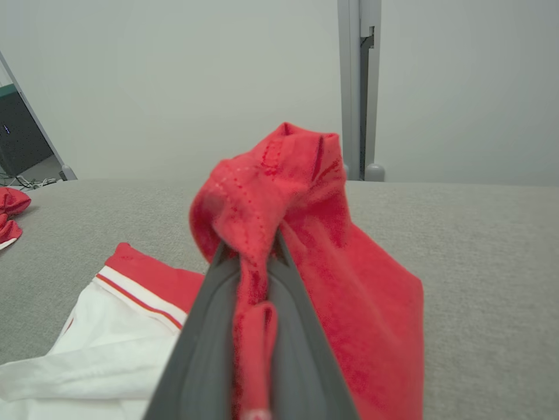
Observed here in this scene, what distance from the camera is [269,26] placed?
0.522m

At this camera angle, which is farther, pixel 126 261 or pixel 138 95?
pixel 138 95

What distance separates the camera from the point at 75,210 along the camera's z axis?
394 mm

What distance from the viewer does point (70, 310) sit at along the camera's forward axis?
22.9 centimetres

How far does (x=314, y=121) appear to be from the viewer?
60.2cm

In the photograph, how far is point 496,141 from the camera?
20.60 inches

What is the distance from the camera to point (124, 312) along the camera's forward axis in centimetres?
20.0

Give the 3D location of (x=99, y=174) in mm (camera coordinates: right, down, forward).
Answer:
(-632, -125, 940)

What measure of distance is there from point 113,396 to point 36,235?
30.5 cm

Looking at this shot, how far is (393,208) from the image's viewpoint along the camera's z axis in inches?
11.68

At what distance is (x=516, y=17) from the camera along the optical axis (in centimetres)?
41.7

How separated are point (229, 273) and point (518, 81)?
0.593 meters

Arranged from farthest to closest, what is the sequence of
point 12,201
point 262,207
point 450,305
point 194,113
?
point 194,113 → point 12,201 → point 450,305 → point 262,207

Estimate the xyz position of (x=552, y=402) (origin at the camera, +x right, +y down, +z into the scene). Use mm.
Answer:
(137, 96, 144)

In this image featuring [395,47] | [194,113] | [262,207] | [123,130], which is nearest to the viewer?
[262,207]

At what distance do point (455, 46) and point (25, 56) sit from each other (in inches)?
42.09

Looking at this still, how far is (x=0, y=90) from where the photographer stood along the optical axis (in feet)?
4.981

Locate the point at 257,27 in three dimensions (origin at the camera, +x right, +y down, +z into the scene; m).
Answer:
(-0.043, -0.347, 0.528)

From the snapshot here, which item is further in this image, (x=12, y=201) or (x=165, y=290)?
(x=12, y=201)

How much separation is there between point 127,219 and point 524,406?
38.2cm

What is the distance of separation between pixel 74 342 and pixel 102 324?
22 millimetres

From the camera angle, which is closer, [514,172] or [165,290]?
[165,290]

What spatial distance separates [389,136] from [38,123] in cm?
110.6
